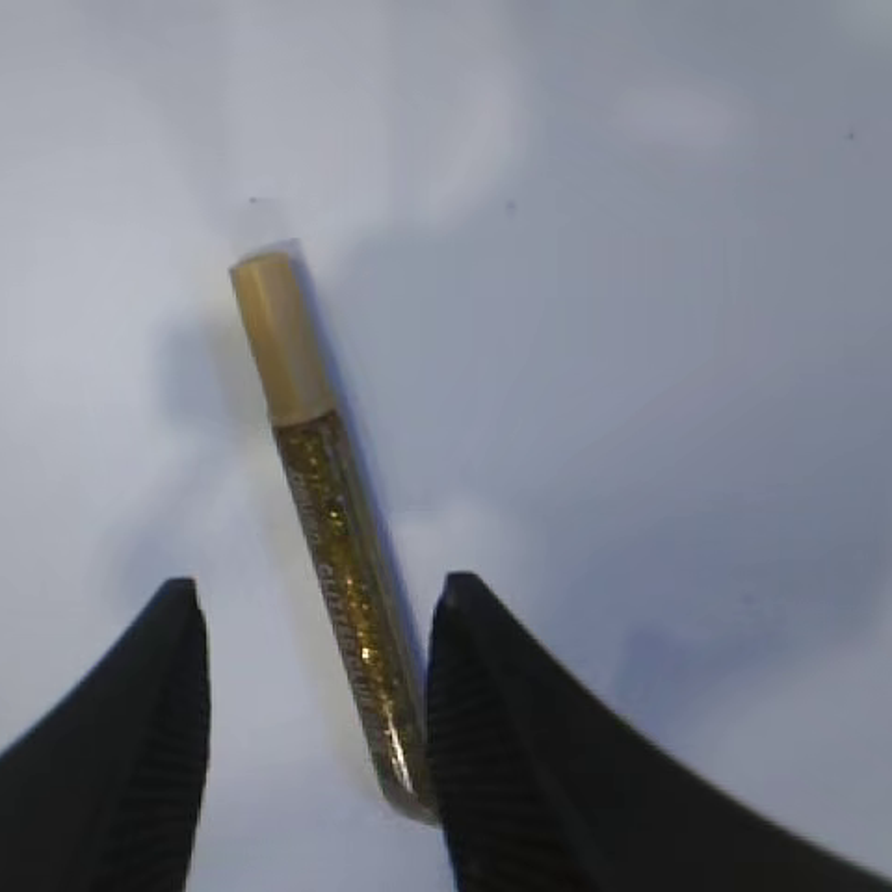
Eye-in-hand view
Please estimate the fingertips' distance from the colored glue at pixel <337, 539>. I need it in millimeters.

60

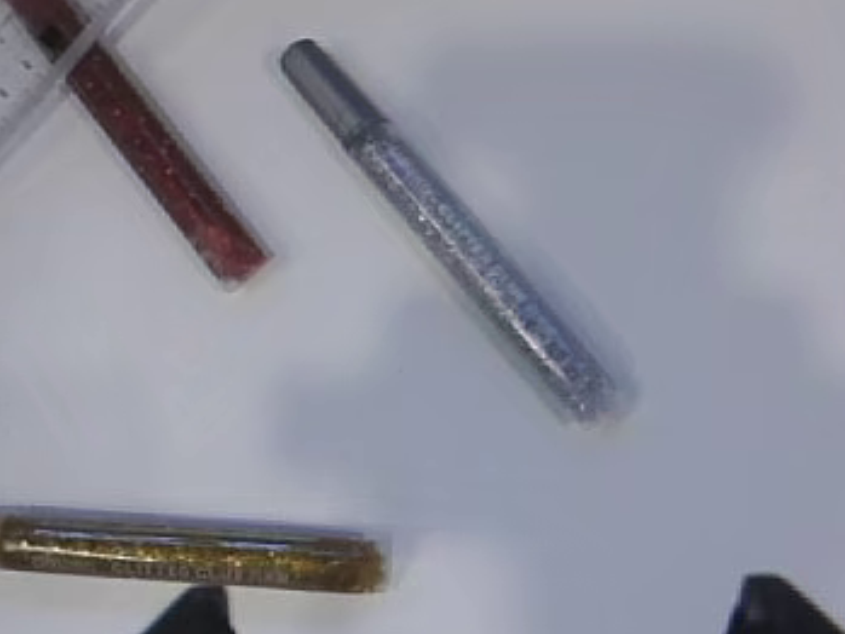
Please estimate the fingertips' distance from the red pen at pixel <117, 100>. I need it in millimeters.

242

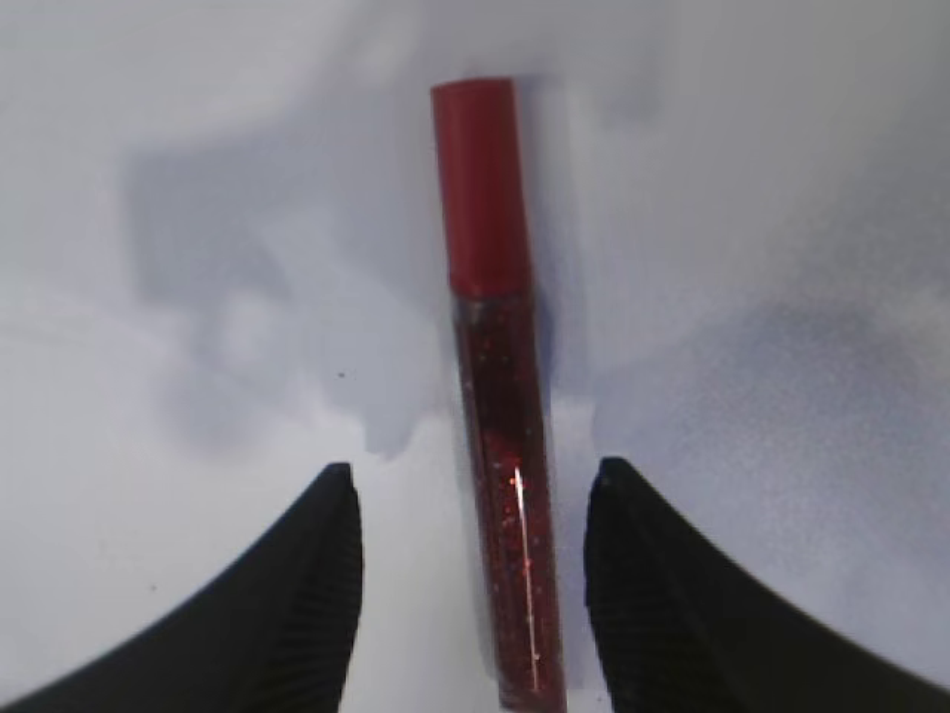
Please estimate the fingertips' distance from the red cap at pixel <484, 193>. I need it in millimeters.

47

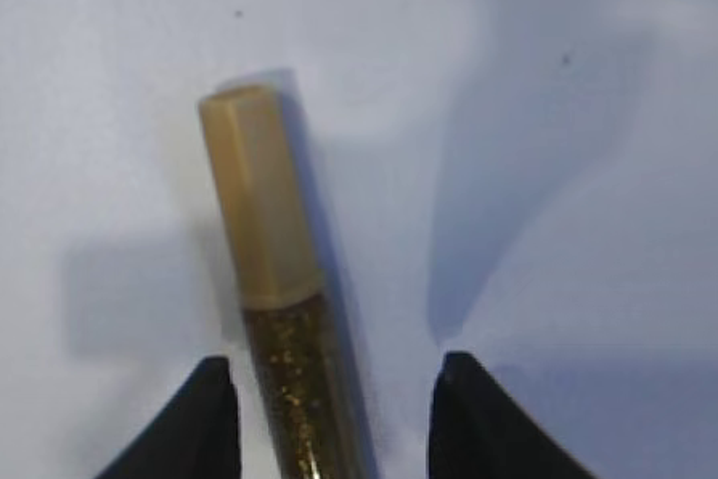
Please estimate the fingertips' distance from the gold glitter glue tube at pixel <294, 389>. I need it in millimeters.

7

